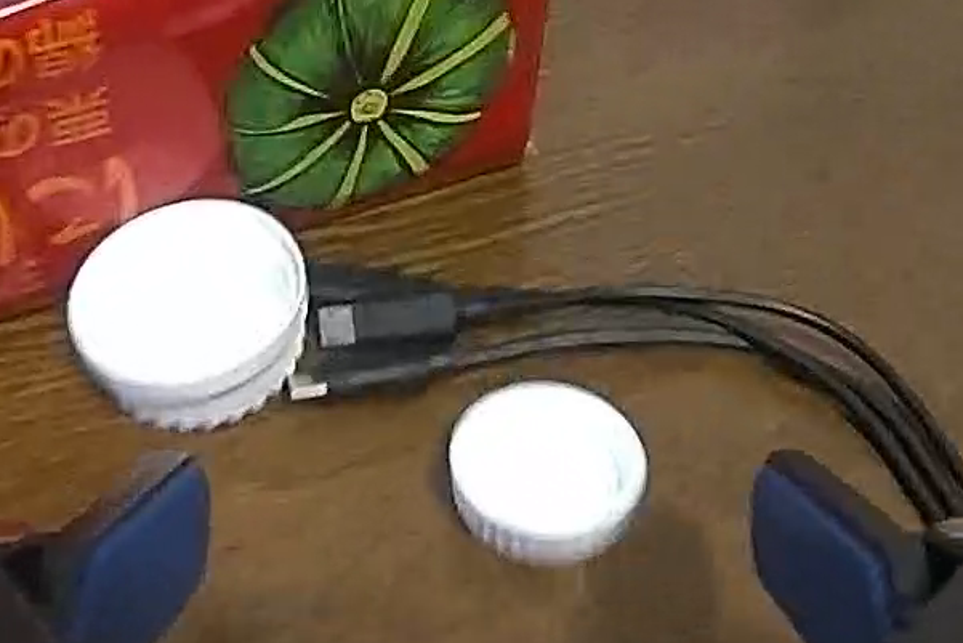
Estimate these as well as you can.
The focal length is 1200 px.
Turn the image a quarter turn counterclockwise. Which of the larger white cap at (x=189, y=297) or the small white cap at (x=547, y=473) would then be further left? the larger white cap
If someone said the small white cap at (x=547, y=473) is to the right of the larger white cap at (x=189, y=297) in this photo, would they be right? yes
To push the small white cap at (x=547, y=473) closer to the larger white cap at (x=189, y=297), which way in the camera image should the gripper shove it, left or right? left
